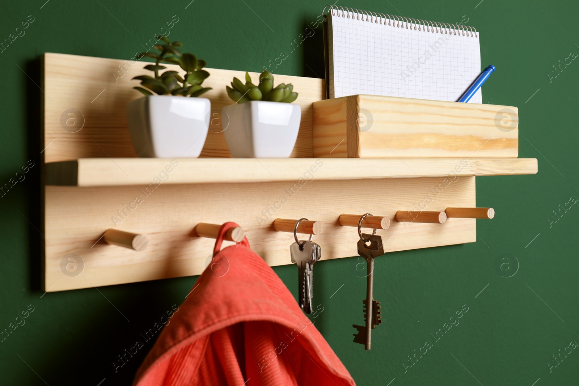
How wide should I open the fingers to get around the white ceramic pot at (168, 125)? Answer: about 5.5 cm
I need the actual distance from the spiral notebook at (399, 56) to the light wood plank at (272, 168), not the on-screen one. Answer: about 19.9 cm
Figure out the length of the brass key at (373, 310). Answer: about 11.1 cm
What distance is the brass key at (373, 310) from the camera at? Answer: about 62.9 cm
Could you work out the distance between the white ceramic pot at (168, 125) and the brass key at (373, 310)? Answer: about 25.8 cm
